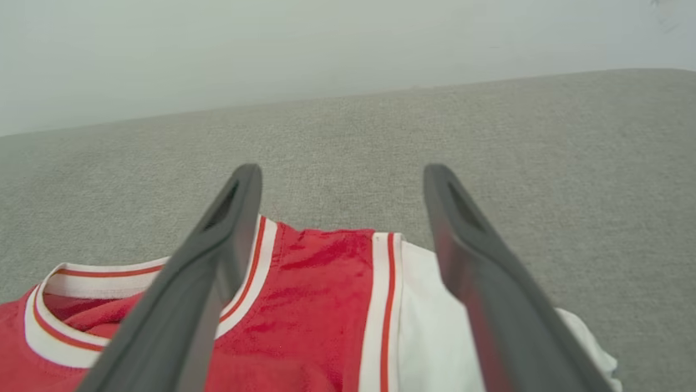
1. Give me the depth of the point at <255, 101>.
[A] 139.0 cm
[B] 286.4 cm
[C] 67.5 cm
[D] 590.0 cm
[C] 67.5 cm
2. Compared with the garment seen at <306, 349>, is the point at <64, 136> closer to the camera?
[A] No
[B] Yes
[A] No
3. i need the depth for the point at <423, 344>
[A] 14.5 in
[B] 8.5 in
[B] 8.5 in
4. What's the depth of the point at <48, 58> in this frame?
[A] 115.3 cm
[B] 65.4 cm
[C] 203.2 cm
[B] 65.4 cm
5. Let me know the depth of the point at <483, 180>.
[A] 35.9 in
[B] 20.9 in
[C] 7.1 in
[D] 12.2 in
[D] 12.2 in
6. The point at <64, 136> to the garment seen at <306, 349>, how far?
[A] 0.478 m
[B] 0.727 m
[A] 0.478 m
